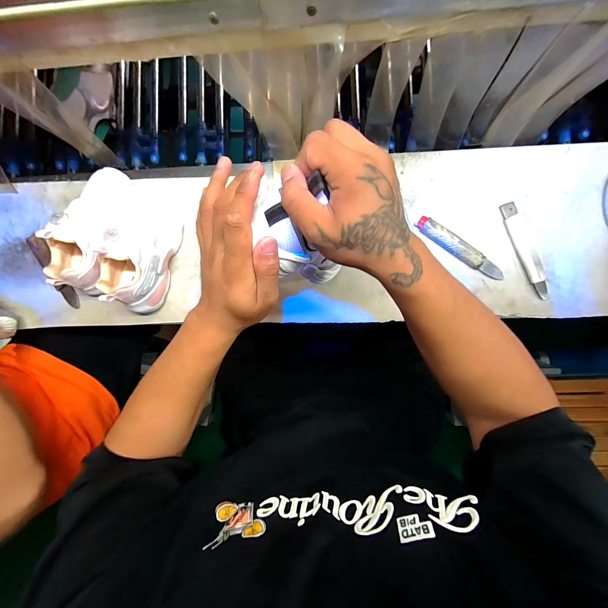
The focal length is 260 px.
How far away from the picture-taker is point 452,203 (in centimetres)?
46.8

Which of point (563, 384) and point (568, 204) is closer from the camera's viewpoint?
point (568, 204)

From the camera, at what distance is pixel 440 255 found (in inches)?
17.87

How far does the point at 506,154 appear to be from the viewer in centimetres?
45.9

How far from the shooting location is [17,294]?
512mm

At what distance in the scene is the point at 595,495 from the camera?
0.699 ft

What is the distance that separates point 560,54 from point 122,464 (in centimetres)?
69.2

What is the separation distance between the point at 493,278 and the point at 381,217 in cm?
35.4

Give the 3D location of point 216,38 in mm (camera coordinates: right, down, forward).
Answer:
(-97, -295, 293)

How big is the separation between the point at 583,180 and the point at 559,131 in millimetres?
116

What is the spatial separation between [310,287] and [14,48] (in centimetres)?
46.2

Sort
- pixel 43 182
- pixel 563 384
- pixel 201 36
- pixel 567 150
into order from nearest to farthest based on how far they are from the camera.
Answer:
1. pixel 201 36
2. pixel 567 150
3. pixel 43 182
4. pixel 563 384

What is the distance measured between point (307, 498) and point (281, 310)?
0.893 feet

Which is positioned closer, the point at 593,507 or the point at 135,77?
the point at 593,507

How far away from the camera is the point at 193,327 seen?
290 mm

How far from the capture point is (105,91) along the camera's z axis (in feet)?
1.74

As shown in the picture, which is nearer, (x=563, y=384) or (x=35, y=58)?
(x=35, y=58)

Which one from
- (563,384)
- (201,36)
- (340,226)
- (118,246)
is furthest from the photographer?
(563,384)

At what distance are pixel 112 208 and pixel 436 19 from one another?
51.6 centimetres

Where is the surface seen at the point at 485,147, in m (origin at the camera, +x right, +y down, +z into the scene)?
(0.323, -0.280, 0.472)

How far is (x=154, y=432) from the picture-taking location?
11.83 inches

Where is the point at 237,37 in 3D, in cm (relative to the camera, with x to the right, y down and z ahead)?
(-7.4, -29.5, 29.3)

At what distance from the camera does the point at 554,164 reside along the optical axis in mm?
453
